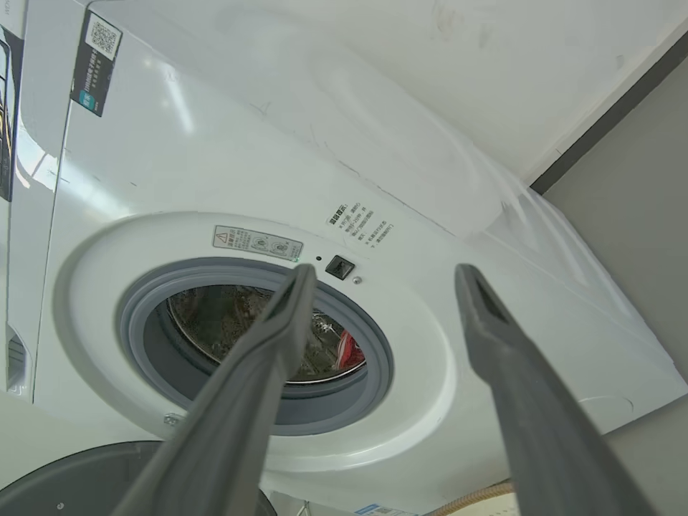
> What's the camera depth reading for the spot at [125, 387]? Round it. Reply in plain English.
In this image, the depth of the spot at [125, 387] is roughly 0.53 m.
> camera to the spot at [619, 97] distance pls
Round it. Reply in plain English.
The distance from the camera to the spot at [619, 97] is 0.70 m.
> Quick one: depth of the spot at [370, 177]? Round it. Reply in plain English.
Relative to the camera, the spot at [370, 177] sits at a depth of 0.28 m.
> Distance from the spot at [370, 177] to the spot at [276, 70]? Round it. Reply in plain English.
From the spot at [276, 70] to the spot at [370, 177] it is 0.15 m.
> Depth of the spot at [276, 70] from the viewer? Round it. Reply in plain English.
The range from the camera to the spot at [276, 70] is 0.33 m.
